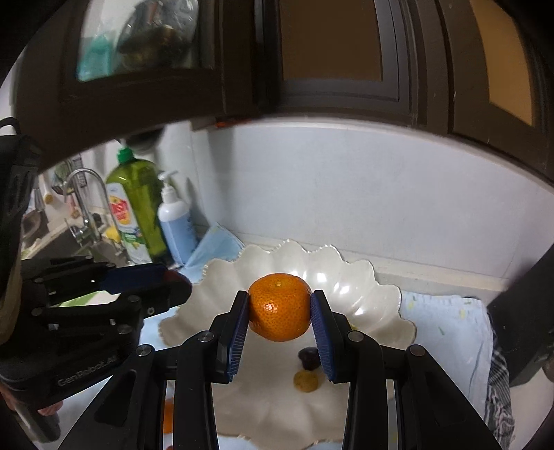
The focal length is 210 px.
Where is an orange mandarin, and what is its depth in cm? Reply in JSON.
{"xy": [280, 306], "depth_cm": 10.9}
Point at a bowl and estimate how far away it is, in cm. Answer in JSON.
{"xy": [349, 287], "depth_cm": 28.5}
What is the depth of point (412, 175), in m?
0.229
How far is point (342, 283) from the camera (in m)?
0.292
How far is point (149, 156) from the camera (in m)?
0.367
